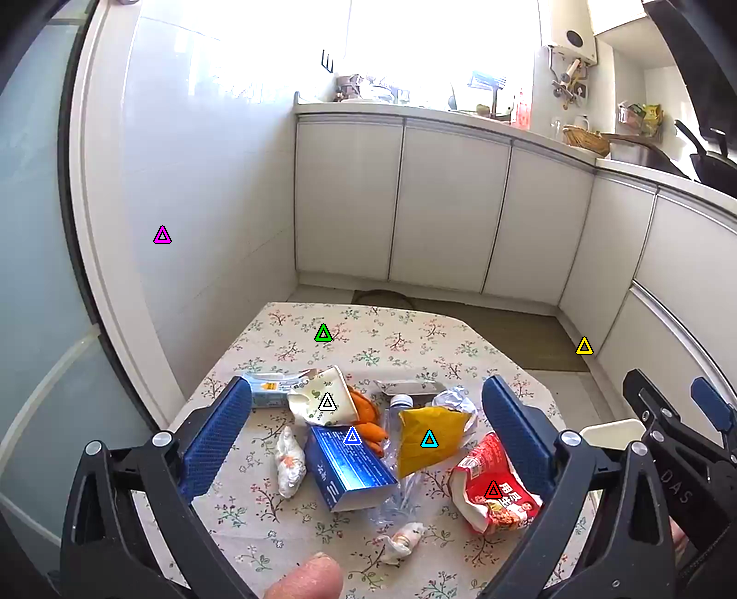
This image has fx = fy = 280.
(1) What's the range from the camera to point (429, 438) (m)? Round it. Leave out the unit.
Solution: 0.27
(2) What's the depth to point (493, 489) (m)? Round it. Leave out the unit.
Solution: 0.25
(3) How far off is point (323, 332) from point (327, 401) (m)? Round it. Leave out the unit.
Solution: 0.22
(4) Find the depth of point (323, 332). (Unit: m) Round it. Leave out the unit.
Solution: 0.54
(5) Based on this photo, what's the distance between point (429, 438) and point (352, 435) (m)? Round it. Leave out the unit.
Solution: 0.09
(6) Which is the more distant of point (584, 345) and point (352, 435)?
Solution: point (584, 345)
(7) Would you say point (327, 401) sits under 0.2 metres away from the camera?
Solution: no
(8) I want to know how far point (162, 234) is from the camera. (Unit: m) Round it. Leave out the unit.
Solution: 0.42
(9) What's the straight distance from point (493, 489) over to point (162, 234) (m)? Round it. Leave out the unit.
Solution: 0.65
